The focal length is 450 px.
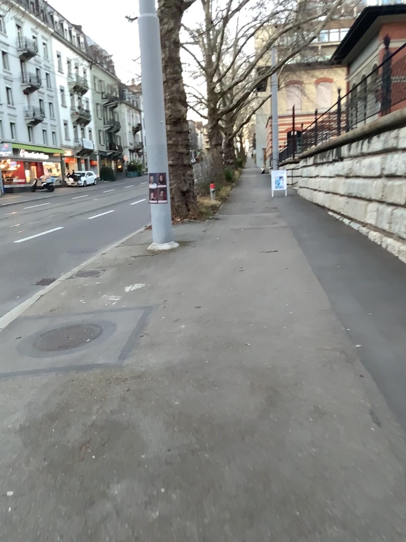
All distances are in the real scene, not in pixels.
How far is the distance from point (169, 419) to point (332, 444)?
1.02 m

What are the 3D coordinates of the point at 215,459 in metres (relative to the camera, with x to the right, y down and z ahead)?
(0.07, 1.06, 2.43)

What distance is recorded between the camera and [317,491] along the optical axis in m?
2.15

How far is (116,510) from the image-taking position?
2.14 m

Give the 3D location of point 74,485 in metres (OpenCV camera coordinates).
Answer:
(-0.67, 1.15, 2.35)

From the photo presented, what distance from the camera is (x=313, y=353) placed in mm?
3668

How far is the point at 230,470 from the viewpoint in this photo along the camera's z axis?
234 centimetres

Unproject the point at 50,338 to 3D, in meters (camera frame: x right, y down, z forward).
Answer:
(-1.53, 0.74, 4.52)

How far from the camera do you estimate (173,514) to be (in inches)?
81.7

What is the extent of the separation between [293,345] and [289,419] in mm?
1159

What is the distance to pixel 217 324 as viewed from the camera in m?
4.49

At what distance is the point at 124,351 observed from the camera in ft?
13.2

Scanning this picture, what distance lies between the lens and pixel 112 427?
2.85 m

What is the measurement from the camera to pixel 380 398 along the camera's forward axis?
2914 mm

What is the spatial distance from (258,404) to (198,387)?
1.64 ft

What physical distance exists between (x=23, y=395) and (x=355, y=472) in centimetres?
242

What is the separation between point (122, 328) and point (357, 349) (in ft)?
7.48
